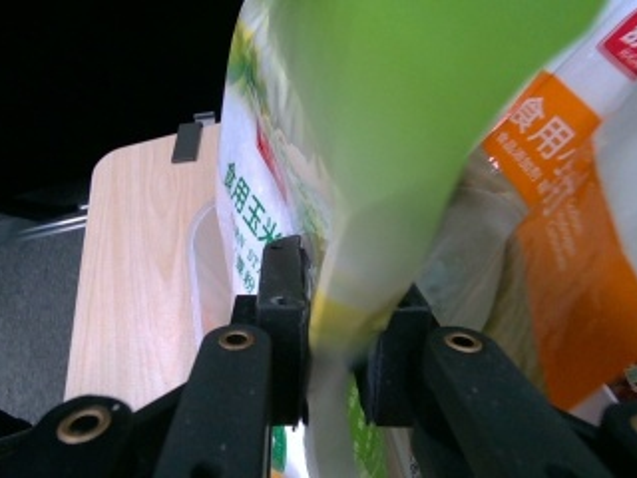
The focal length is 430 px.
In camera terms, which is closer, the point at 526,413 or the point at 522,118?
the point at 526,413

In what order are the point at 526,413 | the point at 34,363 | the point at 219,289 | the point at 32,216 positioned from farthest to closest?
1. the point at 32,216
2. the point at 34,363
3. the point at 219,289
4. the point at 526,413

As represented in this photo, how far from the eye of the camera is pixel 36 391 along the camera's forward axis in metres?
0.92

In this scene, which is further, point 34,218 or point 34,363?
point 34,218

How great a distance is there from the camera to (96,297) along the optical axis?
290 millimetres

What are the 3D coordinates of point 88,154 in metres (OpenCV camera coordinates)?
(-0.529, -0.195, 0.950)

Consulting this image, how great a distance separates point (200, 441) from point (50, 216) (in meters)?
1.35

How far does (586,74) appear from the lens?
0.529 feet

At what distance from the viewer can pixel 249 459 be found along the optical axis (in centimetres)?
4.7

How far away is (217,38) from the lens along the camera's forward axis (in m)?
0.79

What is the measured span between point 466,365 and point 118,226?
31.2 centimetres

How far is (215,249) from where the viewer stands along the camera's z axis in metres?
0.20

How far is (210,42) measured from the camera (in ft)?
2.61

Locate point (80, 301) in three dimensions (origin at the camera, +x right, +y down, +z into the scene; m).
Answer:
(-0.167, 0.044, 0.289)

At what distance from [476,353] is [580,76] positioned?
0.456ft

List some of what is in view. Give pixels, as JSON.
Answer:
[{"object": "green-and-white pouch", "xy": [337, 200]}, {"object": "orange-printed pouch", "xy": [576, 247]}]

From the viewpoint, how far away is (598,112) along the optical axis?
156 millimetres

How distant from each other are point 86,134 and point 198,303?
0.89 meters
